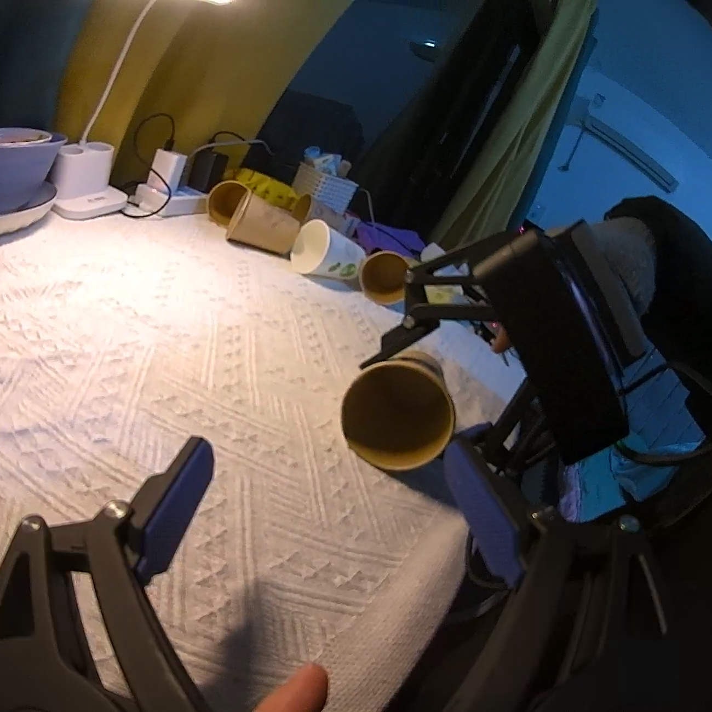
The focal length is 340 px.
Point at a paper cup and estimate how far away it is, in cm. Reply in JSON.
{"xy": [321, 251], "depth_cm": 39.5}
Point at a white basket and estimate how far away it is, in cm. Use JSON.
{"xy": [333, 191], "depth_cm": 59.6}
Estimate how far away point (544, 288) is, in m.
0.092
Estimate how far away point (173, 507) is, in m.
0.080
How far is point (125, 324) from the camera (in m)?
0.207
